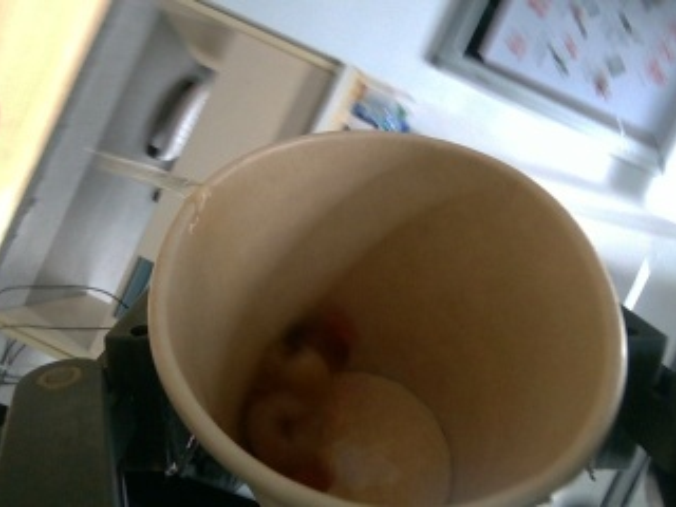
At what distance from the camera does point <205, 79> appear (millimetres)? 1988 millimetres, roughly.
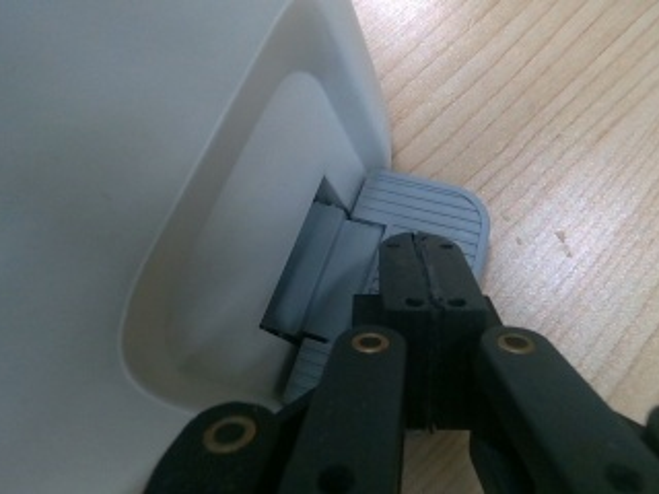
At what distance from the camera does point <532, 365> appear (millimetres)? 62 millimetres, roughly.
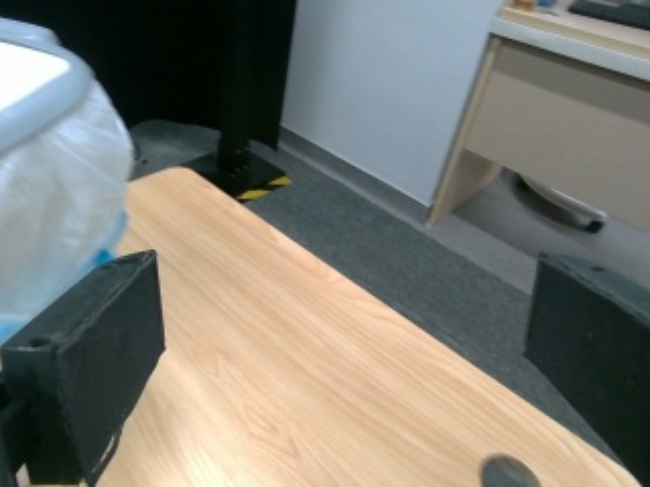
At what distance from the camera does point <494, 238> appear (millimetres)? 1635 millimetres, roughly.
